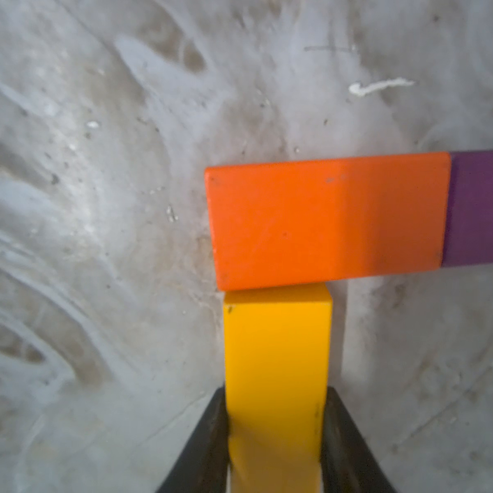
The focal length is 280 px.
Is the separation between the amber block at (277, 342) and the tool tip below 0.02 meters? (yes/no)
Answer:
no
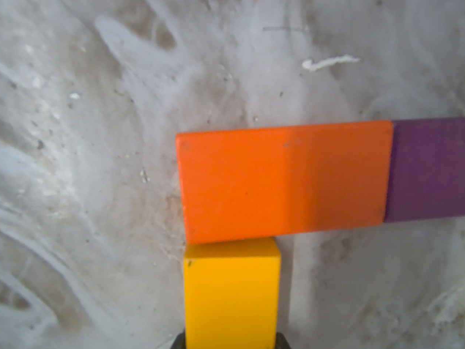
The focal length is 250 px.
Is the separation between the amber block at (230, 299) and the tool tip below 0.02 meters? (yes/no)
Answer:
no
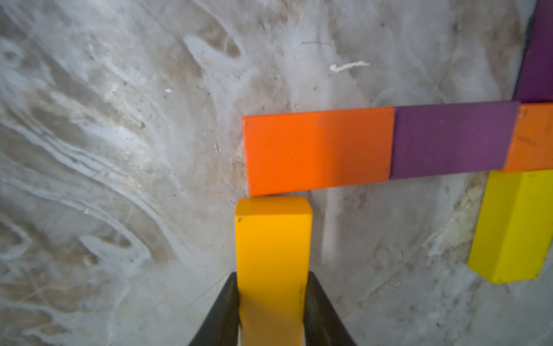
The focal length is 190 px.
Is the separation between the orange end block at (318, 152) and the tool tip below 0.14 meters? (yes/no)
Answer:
yes
